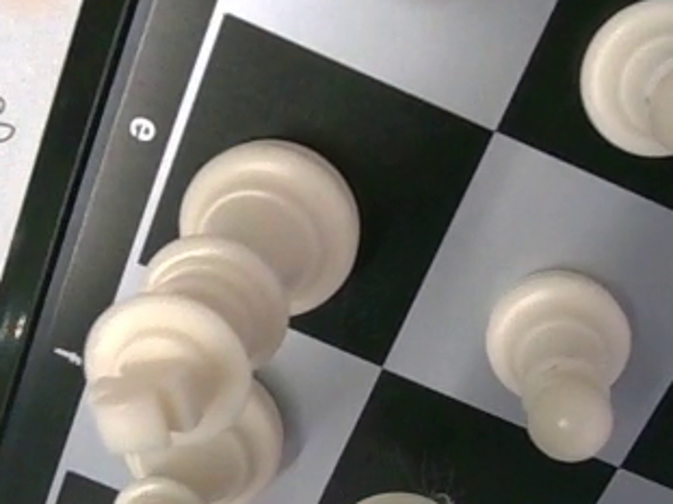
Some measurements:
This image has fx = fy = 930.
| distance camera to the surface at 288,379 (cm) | 11.4 |
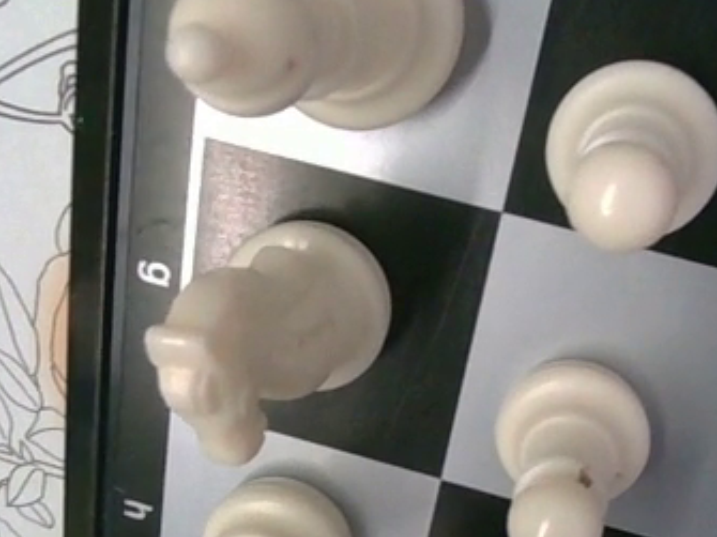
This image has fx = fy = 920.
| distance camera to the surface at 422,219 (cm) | 9.4 |
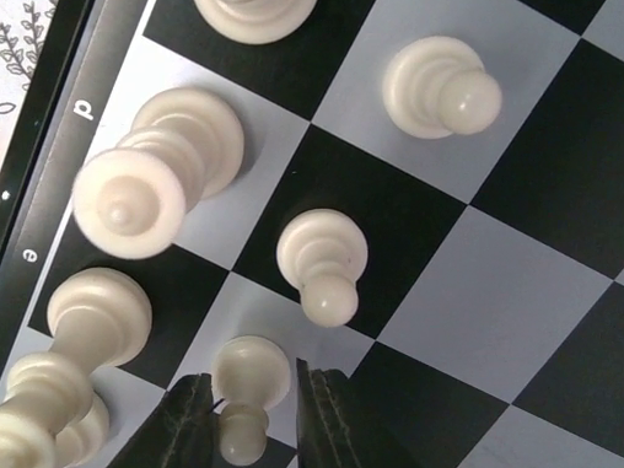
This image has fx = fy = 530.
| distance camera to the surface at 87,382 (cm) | 7.8 |
